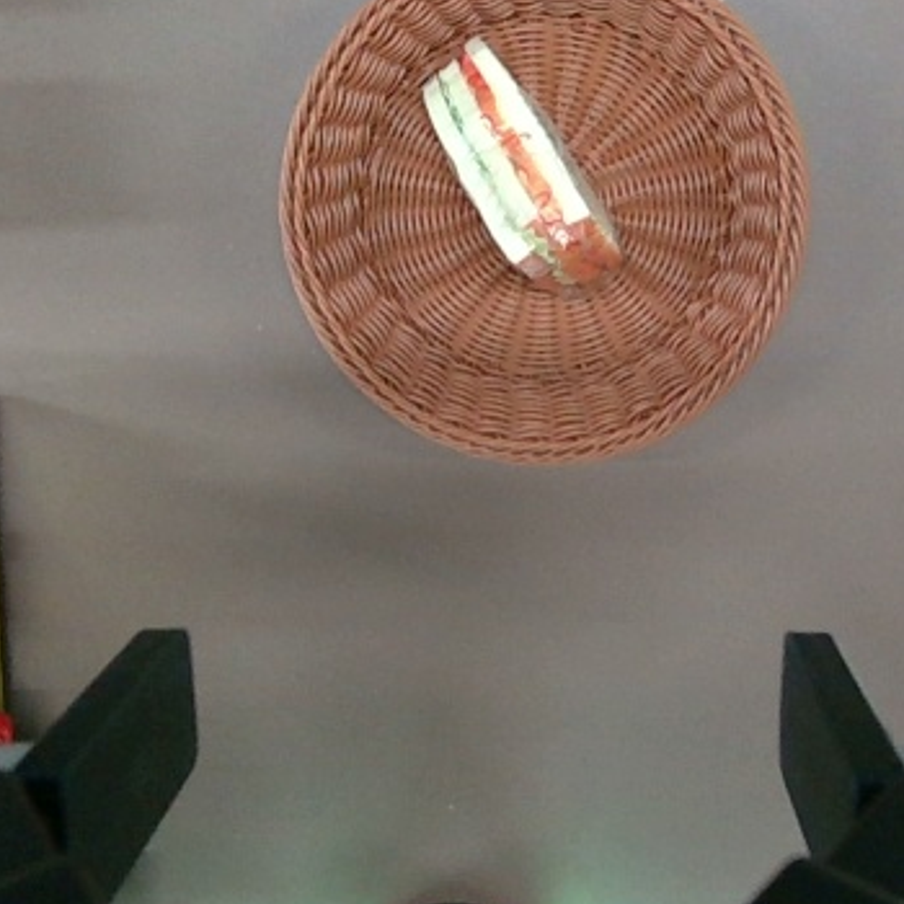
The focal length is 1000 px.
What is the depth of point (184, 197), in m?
0.607
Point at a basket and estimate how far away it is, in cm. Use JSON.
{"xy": [662, 94], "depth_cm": 58.6}
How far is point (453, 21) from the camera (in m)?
0.567
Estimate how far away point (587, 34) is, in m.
0.578
